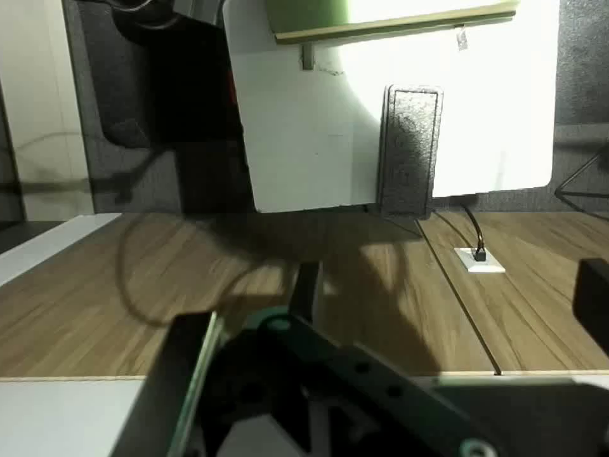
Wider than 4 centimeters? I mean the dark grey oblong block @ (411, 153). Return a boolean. true
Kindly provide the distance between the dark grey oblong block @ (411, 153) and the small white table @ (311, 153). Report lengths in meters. about 0.097 meters
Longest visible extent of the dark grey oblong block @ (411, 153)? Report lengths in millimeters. about 123 millimeters
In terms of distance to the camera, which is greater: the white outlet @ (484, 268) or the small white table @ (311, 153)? the white outlet
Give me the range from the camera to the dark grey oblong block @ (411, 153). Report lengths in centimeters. about 44.9 centimeters
